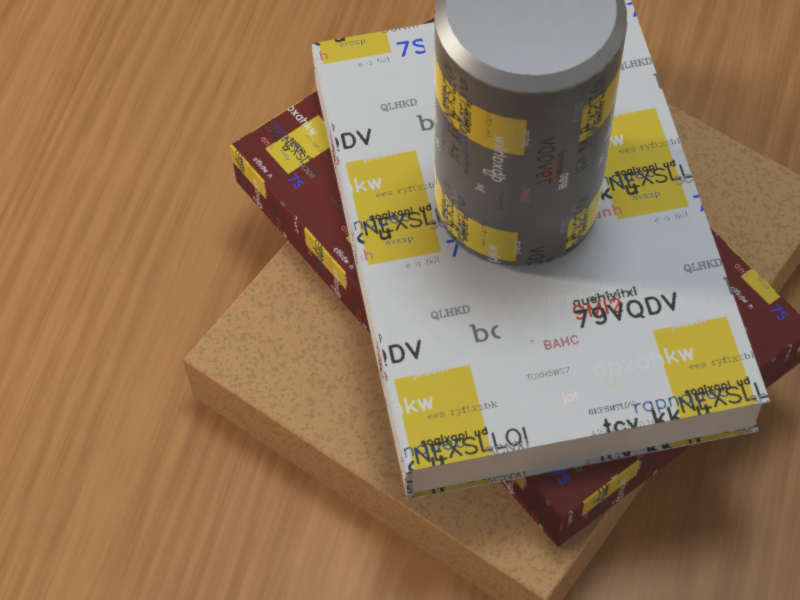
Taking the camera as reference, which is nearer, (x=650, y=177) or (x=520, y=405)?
(x=520, y=405)

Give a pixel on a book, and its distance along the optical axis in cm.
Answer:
(545, 332), 65.2 cm

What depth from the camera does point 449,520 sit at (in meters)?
0.675

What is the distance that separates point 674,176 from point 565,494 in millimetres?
139

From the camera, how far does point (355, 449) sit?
691 mm

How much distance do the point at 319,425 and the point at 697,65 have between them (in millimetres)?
278

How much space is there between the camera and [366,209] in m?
0.681

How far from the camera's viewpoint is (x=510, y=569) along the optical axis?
0.664 metres

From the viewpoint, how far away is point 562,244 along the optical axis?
655 mm

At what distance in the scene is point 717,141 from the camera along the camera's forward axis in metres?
0.763

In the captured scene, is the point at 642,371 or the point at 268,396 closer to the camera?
the point at 642,371

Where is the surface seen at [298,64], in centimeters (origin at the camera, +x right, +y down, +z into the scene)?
(-5.0, -11.6, 83.4)

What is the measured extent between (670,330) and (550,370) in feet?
0.164

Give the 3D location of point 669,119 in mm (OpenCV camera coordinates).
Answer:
(112, -75, 700)

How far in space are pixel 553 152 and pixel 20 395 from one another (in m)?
0.284

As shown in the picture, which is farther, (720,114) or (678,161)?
(720,114)

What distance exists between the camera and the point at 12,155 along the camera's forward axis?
81.0 centimetres

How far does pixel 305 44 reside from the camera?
2.757 feet
